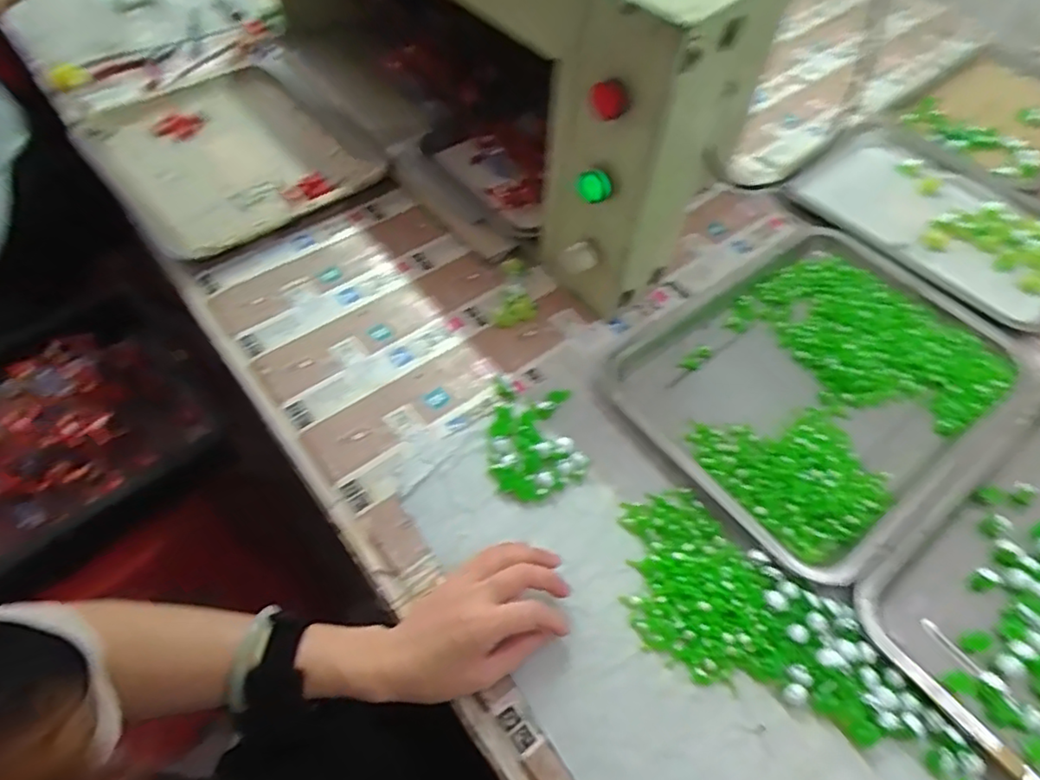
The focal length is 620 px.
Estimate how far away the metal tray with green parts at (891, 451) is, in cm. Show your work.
Opposite edges: (638, 328), (876, 565)
Real size: about 31.4 cm
Apparent size = sqrt((876 - 638)^2 + (565 - 328)^2) = 336 px
Distance from the camera = focal length * real size / apparent size = 620 * 31.4 / 336 = 57.9 cm
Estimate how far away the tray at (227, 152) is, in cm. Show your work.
Opposite edges: (72, 130), (384, 174)
Real size: about 37.4 cm
Apparent size = sqrt((384 - 72)^2 + (174 - 130)^2) = 315 px
Distance from the camera = focal length * real size / apparent size = 620 * 37.4 / 315 = 73.6 cm
